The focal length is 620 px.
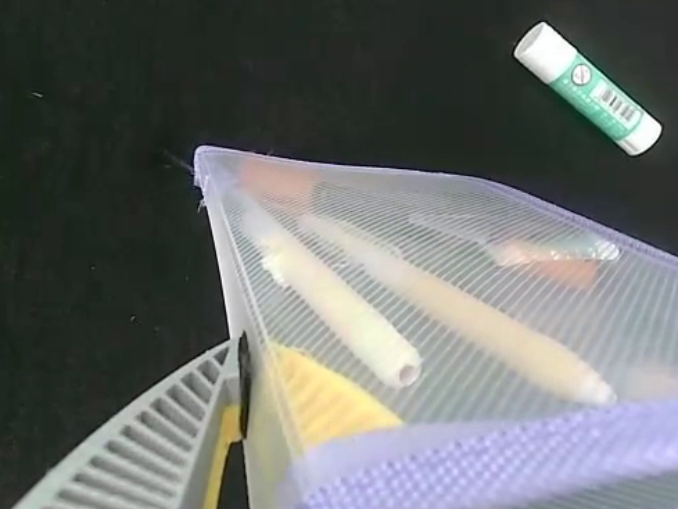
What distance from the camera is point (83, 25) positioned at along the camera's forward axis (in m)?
0.321

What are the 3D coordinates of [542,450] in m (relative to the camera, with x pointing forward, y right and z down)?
(0.101, 0.033, 0.031)

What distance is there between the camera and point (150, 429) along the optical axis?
0.105 m

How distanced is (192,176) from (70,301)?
8.4 cm

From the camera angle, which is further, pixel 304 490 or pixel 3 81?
pixel 3 81

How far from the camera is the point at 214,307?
31.1 centimetres

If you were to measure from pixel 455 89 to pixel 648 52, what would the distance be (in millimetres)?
135

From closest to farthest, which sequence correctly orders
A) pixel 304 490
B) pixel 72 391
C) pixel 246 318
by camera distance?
1. pixel 304 490
2. pixel 246 318
3. pixel 72 391

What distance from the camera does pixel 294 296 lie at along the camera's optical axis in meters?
0.205

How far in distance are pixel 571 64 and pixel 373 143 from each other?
4.78 inches

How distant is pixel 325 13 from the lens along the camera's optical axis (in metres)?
0.351

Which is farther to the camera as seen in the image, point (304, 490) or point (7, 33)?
point (7, 33)

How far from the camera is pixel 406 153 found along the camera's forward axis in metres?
0.349

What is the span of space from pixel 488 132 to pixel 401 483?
0.989 ft

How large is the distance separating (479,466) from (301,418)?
0.099 ft

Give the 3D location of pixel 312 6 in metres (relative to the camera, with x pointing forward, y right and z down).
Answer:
(0.350, -0.015, -0.138)

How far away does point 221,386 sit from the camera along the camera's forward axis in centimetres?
12.1

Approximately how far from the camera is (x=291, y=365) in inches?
4.87

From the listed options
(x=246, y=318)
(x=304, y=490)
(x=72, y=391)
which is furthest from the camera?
(x=72, y=391)

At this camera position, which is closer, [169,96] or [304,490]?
[304,490]

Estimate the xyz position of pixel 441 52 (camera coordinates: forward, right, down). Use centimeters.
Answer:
(36.4, 5.9, -11.7)

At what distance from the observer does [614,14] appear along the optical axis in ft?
1.297

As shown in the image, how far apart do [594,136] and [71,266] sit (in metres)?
0.302
